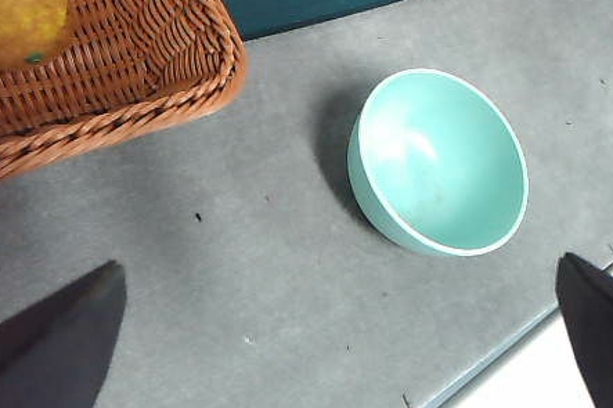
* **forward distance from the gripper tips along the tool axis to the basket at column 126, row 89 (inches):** 9.3
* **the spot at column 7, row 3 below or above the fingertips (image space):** above
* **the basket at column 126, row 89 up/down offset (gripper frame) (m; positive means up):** -0.035
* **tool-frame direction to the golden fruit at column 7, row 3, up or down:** up
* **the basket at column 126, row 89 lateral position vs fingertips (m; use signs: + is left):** 0.124
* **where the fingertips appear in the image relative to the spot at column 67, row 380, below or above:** above
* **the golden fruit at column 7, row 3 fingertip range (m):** 0.250
